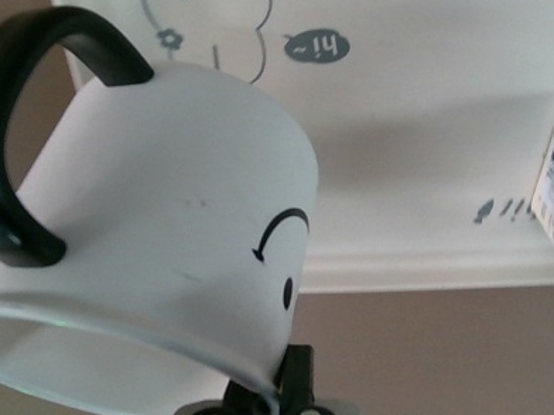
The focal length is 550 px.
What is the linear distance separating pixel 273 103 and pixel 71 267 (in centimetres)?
7.7

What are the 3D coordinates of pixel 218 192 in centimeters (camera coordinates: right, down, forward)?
(-1.4, -0.4, 13.8)

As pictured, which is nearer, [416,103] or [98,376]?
[98,376]

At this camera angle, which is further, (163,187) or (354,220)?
(354,220)

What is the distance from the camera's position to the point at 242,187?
0.143 metres

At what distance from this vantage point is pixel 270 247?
0.144 meters

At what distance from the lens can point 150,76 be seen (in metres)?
0.154

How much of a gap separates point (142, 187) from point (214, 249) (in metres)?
0.023

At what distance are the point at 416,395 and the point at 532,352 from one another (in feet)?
0.286

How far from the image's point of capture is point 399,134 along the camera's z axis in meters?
0.263

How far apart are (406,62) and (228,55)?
0.080 metres

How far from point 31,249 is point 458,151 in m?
0.213

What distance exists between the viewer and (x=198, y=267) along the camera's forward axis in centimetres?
12.6

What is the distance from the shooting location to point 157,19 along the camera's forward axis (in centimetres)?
23.0

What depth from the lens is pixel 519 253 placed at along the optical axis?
0.310 m

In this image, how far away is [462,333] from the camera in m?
0.355

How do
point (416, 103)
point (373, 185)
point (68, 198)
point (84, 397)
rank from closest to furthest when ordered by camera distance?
1. point (68, 198)
2. point (84, 397)
3. point (416, 103)
4. point (373, 185)

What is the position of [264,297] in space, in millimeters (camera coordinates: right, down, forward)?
(-3, 22, 138)

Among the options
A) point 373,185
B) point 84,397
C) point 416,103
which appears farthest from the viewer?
point 373,185

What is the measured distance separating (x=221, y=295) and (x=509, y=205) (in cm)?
21.4

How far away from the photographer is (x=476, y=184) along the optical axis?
28.0 cm

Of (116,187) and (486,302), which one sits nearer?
(116,187)

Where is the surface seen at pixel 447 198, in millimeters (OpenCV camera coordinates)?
(90, -5, 286)
